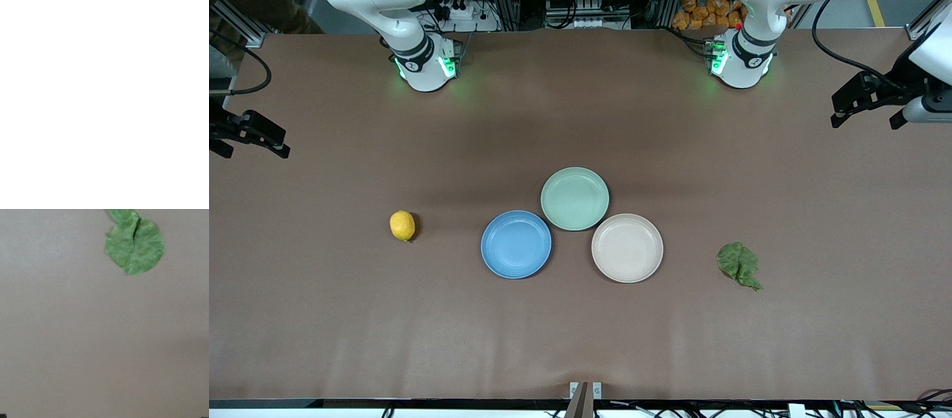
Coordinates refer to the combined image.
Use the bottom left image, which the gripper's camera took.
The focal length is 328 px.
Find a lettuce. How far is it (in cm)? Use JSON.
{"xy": [134, 243], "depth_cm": 62.4}
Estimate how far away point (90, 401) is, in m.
0.68
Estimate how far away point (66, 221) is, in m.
0.62
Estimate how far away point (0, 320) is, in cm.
65.2
